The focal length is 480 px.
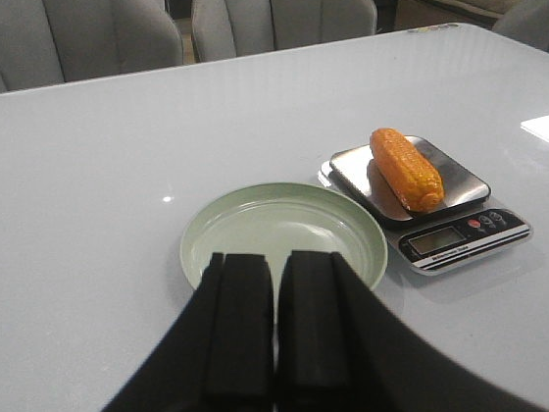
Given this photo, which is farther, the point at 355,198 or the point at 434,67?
the point at 434,67

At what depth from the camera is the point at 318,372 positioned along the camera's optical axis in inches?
3.16

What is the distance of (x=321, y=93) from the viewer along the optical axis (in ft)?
2.65

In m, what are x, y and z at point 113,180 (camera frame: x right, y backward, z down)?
(-0.202, -0.603, -0.032)

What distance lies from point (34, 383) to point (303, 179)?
1.161ft

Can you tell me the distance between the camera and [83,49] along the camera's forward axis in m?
1.08

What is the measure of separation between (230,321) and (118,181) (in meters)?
0.55

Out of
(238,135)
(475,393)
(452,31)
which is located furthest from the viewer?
(452,31)

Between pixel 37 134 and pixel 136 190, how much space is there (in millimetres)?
226

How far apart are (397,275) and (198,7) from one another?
0.88 metres

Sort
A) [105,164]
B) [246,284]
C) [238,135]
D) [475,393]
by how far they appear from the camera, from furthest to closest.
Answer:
1. [238,135]
2. [105,164]
3. [246,284]
4. [475,393]

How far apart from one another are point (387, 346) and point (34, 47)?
1.16 meters

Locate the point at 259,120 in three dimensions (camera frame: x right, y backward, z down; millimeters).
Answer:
(-23, -731, -132)

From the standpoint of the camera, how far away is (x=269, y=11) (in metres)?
1.24

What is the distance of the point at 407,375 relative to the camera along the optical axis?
0.230ft

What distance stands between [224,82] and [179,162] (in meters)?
0.27

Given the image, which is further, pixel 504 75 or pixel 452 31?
pixel 452 31

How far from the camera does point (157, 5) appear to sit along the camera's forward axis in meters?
1.06

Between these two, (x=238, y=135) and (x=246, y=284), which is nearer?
(x=246, y=284)

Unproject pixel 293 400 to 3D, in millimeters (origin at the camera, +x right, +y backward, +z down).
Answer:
(3, -79, 31)

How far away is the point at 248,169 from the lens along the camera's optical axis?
2.041 feet

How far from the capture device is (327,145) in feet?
2.19

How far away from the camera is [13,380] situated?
1.274ft
